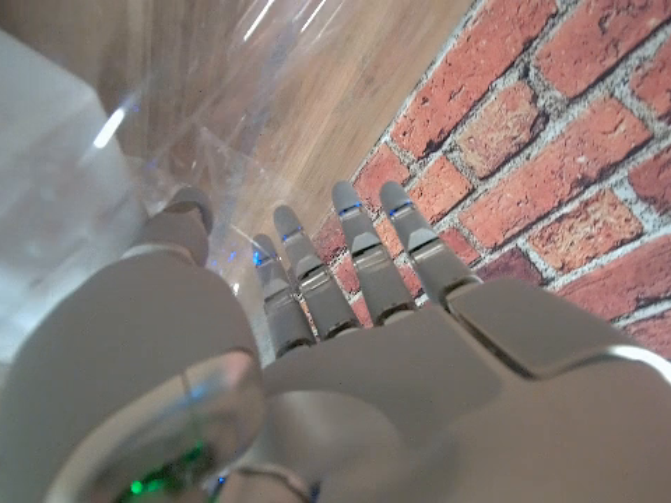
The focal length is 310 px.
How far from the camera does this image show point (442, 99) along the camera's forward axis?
0.383 meters

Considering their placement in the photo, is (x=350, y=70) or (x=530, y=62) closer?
(x=350, y=70)

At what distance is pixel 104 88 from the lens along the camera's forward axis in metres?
0.110

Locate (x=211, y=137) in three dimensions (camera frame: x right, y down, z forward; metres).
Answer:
(-0.071, -0.060, 0.174)

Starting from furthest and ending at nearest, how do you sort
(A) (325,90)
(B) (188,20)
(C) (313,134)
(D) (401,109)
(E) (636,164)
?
(D) (401,109)
(E) (636,164)
(C) (313,134)
(A) (325,90)
(B) (188,20)

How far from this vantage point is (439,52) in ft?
1.199

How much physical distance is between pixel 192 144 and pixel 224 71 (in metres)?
0.039

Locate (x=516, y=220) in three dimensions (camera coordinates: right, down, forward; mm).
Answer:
(216, -34, 393)

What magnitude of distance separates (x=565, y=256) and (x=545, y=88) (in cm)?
17.3

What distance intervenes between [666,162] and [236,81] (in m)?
0.383

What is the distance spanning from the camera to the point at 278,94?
194mm

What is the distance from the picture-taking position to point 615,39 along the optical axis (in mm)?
295

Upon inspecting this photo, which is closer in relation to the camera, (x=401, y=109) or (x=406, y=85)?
(x=406, y=85)

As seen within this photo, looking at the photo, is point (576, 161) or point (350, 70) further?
point (576, 161)

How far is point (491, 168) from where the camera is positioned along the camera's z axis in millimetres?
385

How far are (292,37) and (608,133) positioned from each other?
0.323 meters

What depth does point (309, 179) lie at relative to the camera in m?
0.346

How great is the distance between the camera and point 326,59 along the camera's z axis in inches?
8.16

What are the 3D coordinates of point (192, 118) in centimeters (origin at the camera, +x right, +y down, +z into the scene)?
(-7.2, -6.2, 15.3)

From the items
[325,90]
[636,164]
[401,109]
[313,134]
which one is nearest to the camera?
[325,90]

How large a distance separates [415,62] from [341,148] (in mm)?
108

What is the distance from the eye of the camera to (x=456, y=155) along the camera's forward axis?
0.400 meters

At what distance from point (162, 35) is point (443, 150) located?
35.5 centimetres
